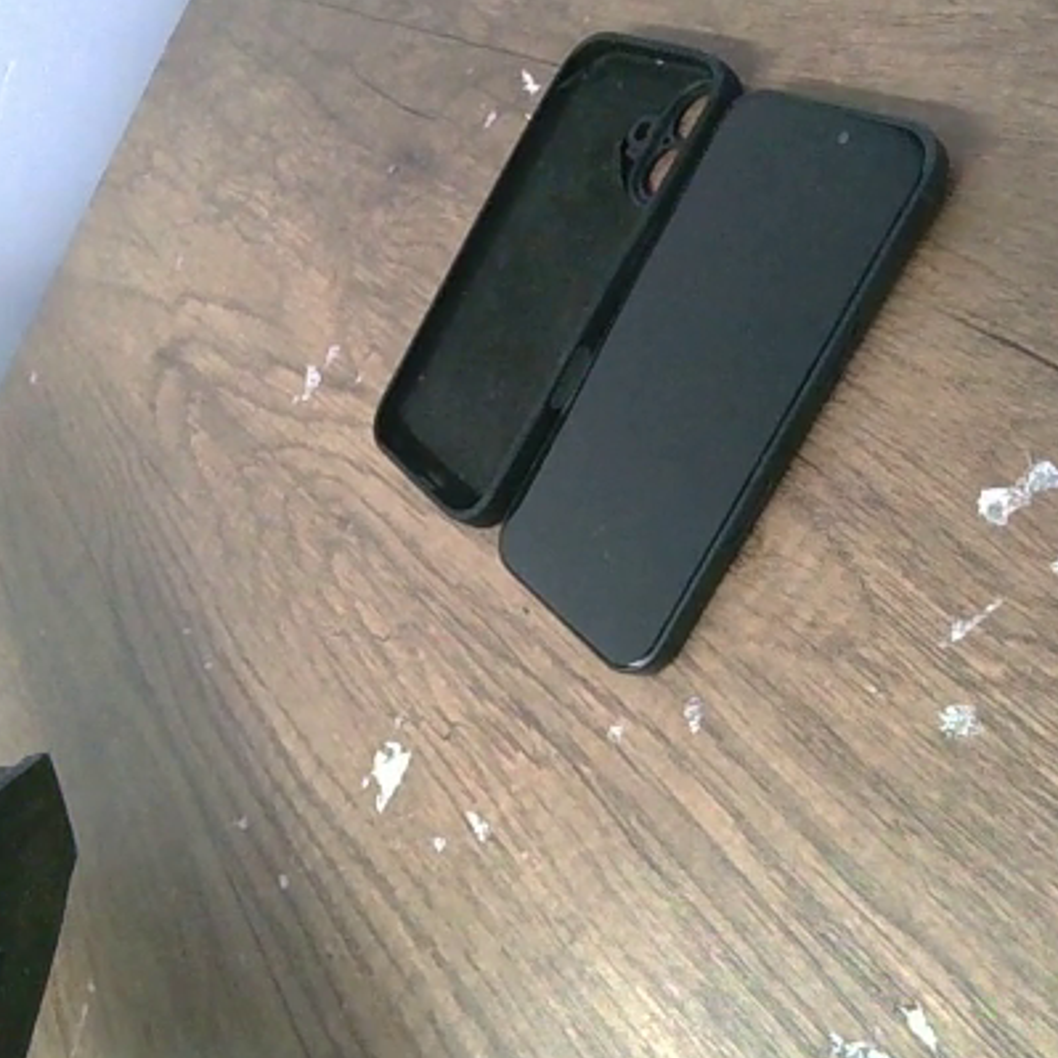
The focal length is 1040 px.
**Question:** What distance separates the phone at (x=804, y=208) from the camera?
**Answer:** roughly 252 mm

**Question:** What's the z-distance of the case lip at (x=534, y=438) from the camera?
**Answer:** roughly 297 mm

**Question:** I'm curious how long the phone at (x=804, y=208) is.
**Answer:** roughly 146 mm

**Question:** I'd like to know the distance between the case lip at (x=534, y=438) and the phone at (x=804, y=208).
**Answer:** roughly 98 mm

